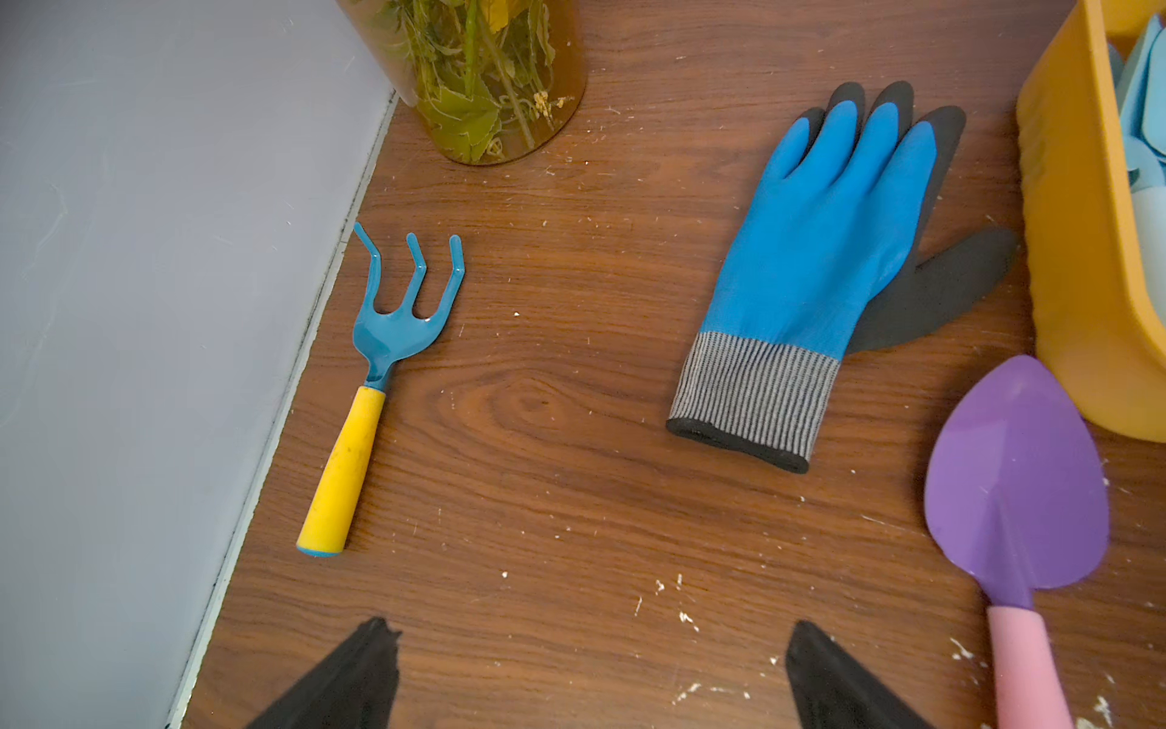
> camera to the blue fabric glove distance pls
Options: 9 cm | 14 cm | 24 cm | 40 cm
24 cm
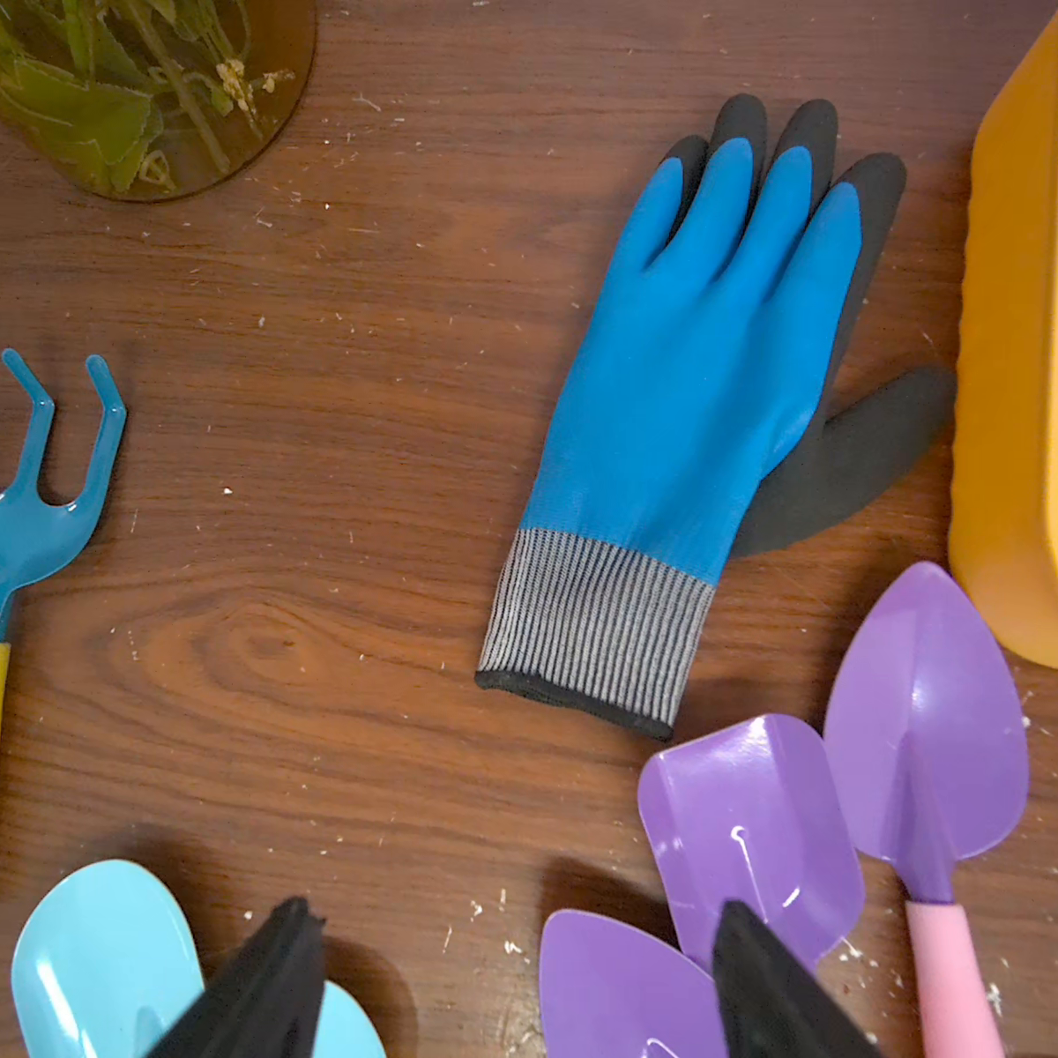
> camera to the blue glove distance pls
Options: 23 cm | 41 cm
23 cm
